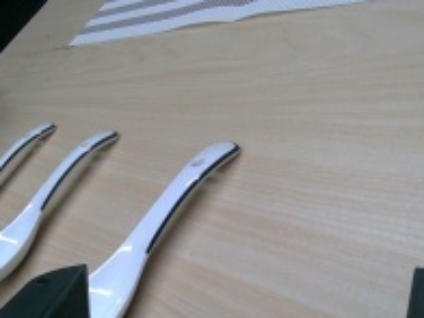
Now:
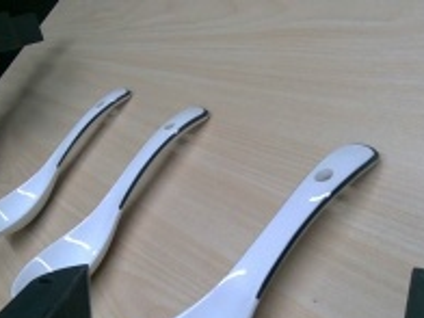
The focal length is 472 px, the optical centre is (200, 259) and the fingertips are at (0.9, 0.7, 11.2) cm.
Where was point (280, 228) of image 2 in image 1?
[162, 205]
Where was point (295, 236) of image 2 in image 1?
[173, 209]
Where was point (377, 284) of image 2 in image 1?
[237, 235]
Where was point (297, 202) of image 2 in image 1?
[176, 186]
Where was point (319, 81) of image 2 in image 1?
[200, 103]
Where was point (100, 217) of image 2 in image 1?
[25, 218]
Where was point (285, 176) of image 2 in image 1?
[172, 172]
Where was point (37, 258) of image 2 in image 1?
out of view
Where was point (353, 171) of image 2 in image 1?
[218, 159]
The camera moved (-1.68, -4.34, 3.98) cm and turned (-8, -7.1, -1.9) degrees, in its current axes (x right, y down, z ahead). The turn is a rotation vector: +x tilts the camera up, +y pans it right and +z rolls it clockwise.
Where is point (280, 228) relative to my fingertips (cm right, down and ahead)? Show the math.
In image 1: (162, 205)
Lens distortion: small
Without the rotation = (162, 205) rotated by (8, 7.1, 1.9) degrees = (223, 137)
Disparity in y = 137 - 228 = -91 px
Pixels from centre = 137 - 259 = -122 px
Depth = (focal length × move down - pixels from centre × move ahead) / disparity = (472 × (-4.34) - (-122) × 3.98) / (-91) = (-2048.48 - (-485.56)) / (-91) = -1562.92 / (-91) = 17.2 cm
Right of the camera = (x - centre x) × depth / focal length = (280 - 200) × 17.2 / 472 = 2.9 cm
Down from the camera = (y - centre y) × depth / focal length = (228 - 259) × 17.2 / 472 = -1.1 cm
From the fingertips = (right, down, depth) - fingertips = (2.9, -1.1, 17.2) - (0.9, 0.7, 11.2) = (2.0, -1.8, 6.0) cm
Is that point where the fingertips would close? no
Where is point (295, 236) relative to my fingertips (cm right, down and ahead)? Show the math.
In image 1: (173, 209)
Lens distortion: small
Without the rotation = (173, 209) rotated by (8, 7.1, 1.9) degrees = (235, 141)
Disparity in y = 141 - 236 = -95 px
Pixels from centre = 141 - 259 = -118 px
Depth = (focal length × move down - pixels from centre × move ahead) / disparity = (472 × (-4.34) - (-118) × 3.98) / (-95) = (-2048.48 - (-469.64)) / (-95) = -1578.84 / (-95) = 16.6 cm
Right of the camera = (x - centre x) × depth / focal length = (295 - 200) × 16.6 / 472 = 3.3 cm
Down from the camera = (y - centre y) × depth / focal length = (236 - 259) × 16.6 / 472 = -0.8 cm
From the fingertips = (right, down, depth) - fingertips = (3.3, -0.8, 16.6) - (0.9, 0.7, 11.2) = (2.4, -1.5, 5.4) cm
Is that point where the fingertips would close? no
